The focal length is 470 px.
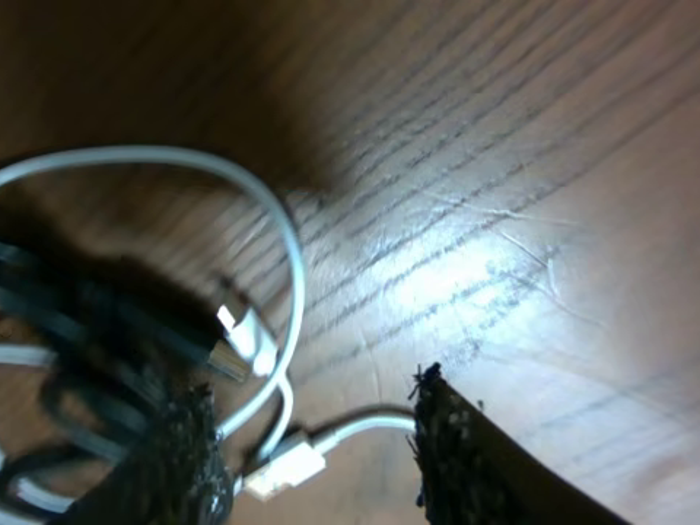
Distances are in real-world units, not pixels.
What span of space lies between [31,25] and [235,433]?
0.405 ft

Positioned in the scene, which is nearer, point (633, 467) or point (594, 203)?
point (594, 203)

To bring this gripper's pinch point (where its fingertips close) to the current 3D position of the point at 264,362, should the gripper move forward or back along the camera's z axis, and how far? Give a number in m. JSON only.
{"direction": "forward", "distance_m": 0.043}

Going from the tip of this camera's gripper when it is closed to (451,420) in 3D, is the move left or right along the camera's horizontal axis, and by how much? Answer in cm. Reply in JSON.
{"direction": "right", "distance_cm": 2.6}

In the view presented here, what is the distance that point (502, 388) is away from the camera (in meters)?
0.150

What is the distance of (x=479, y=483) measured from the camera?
0.065m

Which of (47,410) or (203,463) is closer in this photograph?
(203,463)

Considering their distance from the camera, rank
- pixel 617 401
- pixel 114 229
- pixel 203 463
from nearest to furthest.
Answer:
pixel 203 463, pixel 114 229, pixel 617 401

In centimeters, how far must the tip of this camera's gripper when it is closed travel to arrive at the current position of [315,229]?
5.0

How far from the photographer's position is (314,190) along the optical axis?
0.115 meters

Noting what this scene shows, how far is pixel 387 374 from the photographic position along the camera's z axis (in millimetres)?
144

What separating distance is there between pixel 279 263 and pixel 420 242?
37mm

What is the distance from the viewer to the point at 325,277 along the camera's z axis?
127 millimetres

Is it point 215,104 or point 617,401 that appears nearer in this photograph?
point 215,104

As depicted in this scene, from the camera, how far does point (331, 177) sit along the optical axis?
114 mm

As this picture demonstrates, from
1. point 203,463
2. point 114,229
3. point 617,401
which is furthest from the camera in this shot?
point 617,401

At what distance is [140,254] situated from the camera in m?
0.118

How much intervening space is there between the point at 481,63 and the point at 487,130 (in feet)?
0.049

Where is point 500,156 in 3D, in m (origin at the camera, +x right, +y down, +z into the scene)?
(0.035, -0.025, 0.116)

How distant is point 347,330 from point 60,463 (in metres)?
0.107

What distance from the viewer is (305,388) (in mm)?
143

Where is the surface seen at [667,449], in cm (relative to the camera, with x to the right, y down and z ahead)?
(10.6, 6.3, 16.9)

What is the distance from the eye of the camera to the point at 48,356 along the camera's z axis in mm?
127

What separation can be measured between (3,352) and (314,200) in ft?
0.333

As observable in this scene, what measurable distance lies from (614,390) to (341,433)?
8.6cm

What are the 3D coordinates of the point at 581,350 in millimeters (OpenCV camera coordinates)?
(67, 26, 146)

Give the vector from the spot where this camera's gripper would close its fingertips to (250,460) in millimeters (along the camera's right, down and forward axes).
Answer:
(-24, 32, 61)
